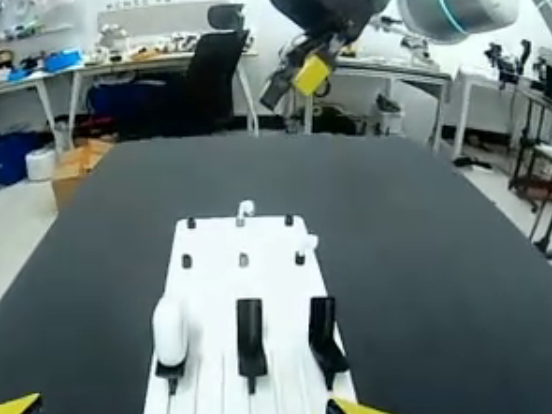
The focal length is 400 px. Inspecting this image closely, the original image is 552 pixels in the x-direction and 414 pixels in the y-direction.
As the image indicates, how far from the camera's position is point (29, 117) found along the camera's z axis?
280.8 cm

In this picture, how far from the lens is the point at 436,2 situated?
0.453 m

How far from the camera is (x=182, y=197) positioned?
0.566 meters

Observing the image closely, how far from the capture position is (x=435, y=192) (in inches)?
24.75

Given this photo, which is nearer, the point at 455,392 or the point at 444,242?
the point at 455,392

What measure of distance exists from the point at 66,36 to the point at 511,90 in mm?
3621

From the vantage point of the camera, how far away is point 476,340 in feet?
1.111

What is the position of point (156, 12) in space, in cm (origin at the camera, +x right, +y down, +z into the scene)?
(-85.7, -157.2, 276.4)

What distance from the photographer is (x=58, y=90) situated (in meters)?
2.752

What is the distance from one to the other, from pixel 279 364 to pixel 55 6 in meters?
3.415

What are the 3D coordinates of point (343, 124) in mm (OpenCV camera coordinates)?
(516, -615, 2897)

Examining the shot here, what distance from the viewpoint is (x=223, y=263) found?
1.357 ft

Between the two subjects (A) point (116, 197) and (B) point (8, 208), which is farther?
(B) point (8, 208)

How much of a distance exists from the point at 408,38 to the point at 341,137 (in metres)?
2.038

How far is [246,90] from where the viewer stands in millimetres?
2844

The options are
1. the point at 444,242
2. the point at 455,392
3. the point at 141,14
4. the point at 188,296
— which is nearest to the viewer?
the point at 455,392

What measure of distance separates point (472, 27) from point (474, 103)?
3469 millimetres

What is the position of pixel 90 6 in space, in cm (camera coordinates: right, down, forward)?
(-138.8, -169.2, 266.8)

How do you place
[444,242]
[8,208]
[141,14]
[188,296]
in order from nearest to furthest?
[188,296]
[444,242]
[8,208]
[141,14]

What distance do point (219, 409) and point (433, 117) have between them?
336.0 centimetres

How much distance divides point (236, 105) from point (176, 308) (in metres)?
3.051

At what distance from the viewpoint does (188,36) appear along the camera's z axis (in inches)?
108.68

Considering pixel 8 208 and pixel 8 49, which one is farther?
pixel 8 49
